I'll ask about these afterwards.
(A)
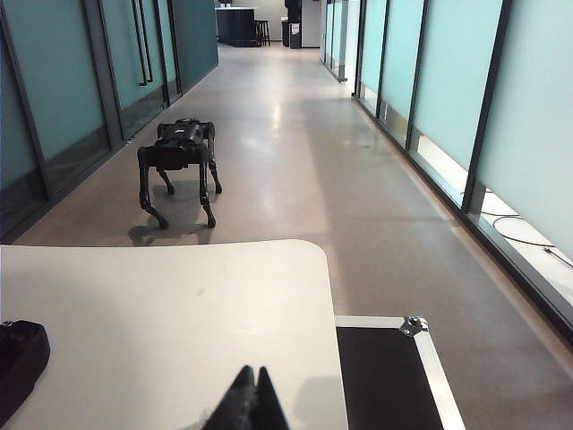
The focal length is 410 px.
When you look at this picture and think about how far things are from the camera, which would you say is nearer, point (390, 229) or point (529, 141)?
point (529, 141)
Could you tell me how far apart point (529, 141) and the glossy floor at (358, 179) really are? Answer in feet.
about 4.1 ft
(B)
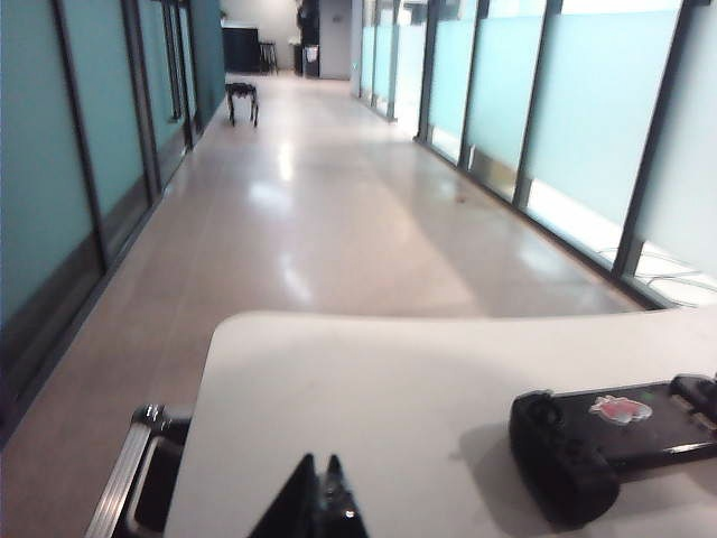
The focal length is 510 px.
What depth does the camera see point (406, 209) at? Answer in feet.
about 11.4 ft
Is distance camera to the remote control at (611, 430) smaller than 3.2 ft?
yes
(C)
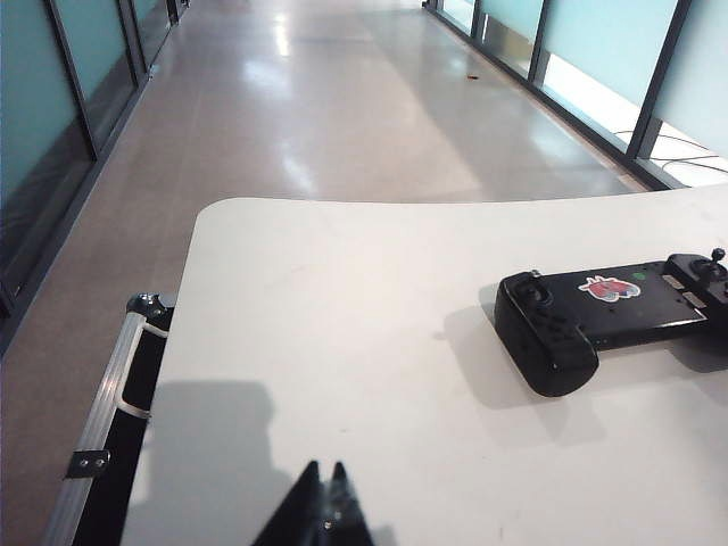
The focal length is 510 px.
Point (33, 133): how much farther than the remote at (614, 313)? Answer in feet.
about 4.1 ft
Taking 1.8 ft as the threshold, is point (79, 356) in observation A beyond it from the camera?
no
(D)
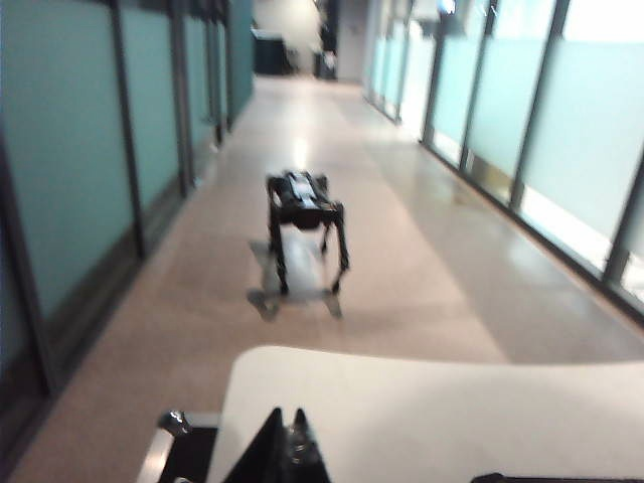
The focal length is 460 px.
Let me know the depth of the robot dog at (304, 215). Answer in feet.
about 6.5 ft
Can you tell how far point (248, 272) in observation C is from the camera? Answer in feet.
about 1.6 ft
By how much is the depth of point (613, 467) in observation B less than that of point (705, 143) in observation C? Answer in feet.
5.3 ft
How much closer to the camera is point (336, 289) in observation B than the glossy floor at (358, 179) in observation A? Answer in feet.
1.8 ft
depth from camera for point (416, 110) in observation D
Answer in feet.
about 18.8 ft
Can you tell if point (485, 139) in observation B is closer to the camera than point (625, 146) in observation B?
no
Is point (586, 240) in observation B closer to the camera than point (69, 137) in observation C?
no
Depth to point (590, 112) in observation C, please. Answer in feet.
about 9.3 ft
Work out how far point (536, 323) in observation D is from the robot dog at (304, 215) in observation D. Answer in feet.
about 3.8 ft
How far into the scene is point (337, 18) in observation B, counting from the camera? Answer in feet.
about 23.0 ft
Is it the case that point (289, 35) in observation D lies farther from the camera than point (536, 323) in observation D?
yes
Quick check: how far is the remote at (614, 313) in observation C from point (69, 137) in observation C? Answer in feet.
about 7.0 ft
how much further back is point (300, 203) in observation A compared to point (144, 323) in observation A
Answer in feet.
about 6.7 ft
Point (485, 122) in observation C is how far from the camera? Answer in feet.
about 9.4 ft
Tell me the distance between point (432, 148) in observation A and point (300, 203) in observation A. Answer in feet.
about 3.8 ft
